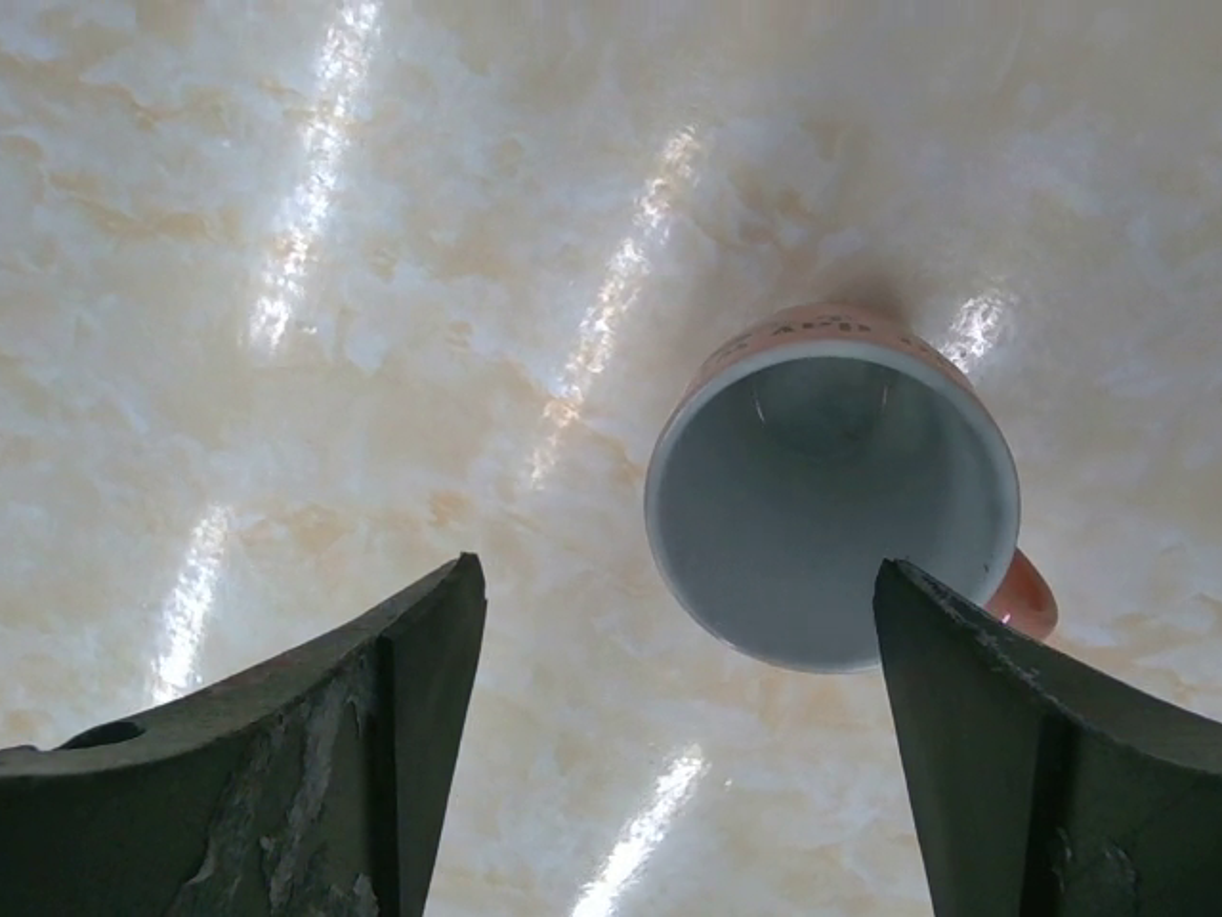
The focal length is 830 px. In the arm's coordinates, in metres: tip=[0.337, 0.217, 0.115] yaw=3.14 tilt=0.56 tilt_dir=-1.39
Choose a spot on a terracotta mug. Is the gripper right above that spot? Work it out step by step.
Terracotta mug: at (833, 467)
Going straight down, the gripper lands at: (688, 545)
Error right in the image ≈ 0.032 m
Error up in the image ≈ -0.007 m (measured parallel to the ground, though from here the point appears above the landing spot)
Image right, in the arm's axes = (cos(yaw), sin(yaw)) = (cos(3.14), sin(3.14)) = (-1.000, 0.002)
Image up, in the arm's axes = (-sin(yaw), cos(yaw)) = (-0.002, -1.000)
Move = error right × image right + error up × image up = 0.032 × (-1.000, 0.002) + (-0.007) × (-0.002, -1.000) = (-0.032, 0.007) m
Goal = tip + move = (0.337, 0.217) + (-0.032, 0.007) = (0.305, 0.224) m
Length of the move = √((-0.032)² + 0.007²) = 0.033 m
Lined up (within 0.02 m)? 0.033 ≥ 0.02, so no
